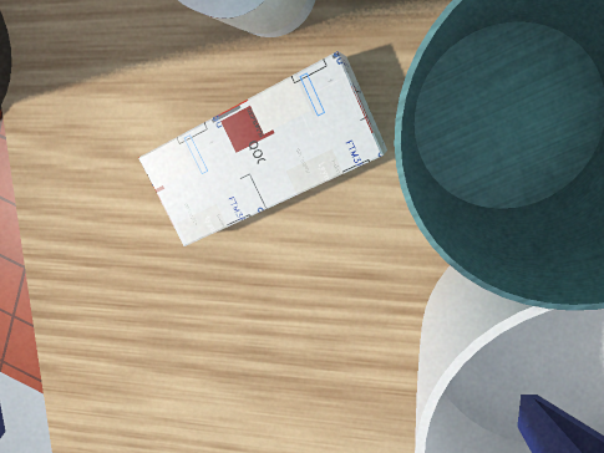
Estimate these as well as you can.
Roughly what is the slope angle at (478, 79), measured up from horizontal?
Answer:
approximately 0 deg
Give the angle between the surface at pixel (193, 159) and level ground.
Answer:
approximately 0 deg
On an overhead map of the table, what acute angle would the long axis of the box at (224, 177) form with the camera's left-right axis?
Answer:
approximately 26 deg
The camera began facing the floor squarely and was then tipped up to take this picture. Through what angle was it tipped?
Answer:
approximately 17 deg
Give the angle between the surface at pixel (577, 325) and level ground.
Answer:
approximately 0 deg
